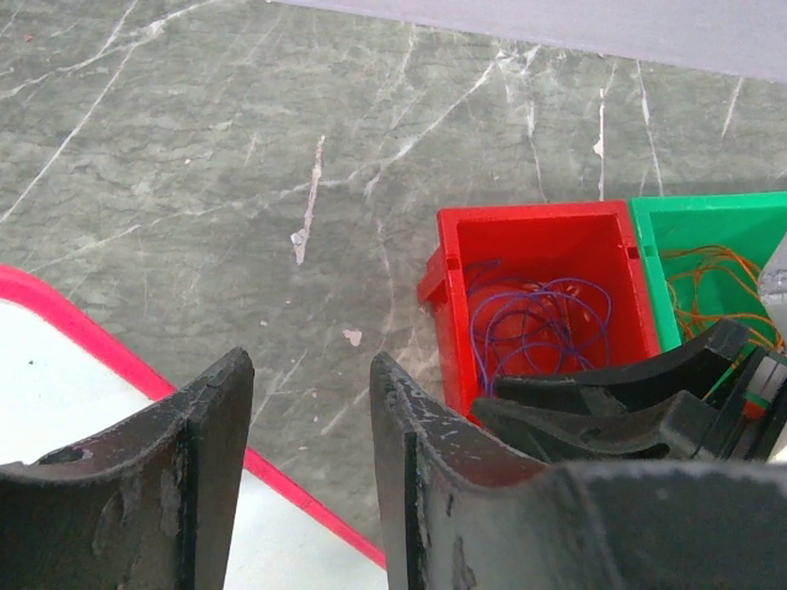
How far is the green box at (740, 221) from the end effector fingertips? 34.6 centimeters
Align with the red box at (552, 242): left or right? right
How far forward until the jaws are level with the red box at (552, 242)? 17.6 centimeters
